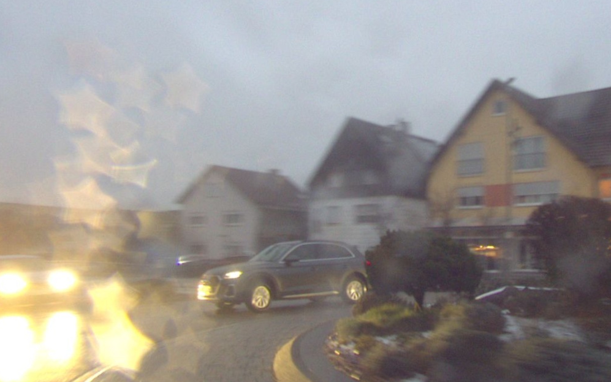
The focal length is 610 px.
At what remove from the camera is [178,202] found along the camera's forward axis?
60520 millimetres

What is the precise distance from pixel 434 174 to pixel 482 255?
1345 inches

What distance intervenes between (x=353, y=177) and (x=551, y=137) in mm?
16904

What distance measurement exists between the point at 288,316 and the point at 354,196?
35.2 metres

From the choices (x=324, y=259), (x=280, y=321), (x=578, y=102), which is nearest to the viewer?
(x=280, y=321)

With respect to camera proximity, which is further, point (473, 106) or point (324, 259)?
point (473, 106)

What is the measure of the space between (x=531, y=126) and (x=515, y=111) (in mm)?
1517

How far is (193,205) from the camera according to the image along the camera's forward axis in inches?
2350

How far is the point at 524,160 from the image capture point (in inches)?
1466

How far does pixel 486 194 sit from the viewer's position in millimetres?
38596

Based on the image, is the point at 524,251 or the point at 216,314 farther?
the point at 524,251

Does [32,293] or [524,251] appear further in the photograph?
[524,251]

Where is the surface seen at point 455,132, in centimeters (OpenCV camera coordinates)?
(996, -381, 4003)

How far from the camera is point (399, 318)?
26.3 feet

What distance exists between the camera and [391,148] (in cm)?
4950

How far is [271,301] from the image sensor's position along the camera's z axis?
1434 centimetres

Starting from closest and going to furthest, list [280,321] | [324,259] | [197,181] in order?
[280,321] → [324,259] → [197,181]

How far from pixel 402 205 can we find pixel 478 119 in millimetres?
9617

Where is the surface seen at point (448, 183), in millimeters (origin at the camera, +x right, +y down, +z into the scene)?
(9660, -476, 40702)

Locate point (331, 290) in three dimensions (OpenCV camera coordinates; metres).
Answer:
(0.66, 2.43, 15.23)

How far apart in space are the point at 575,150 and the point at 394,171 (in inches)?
597

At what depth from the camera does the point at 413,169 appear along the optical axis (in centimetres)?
4925

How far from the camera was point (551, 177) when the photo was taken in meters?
35.5
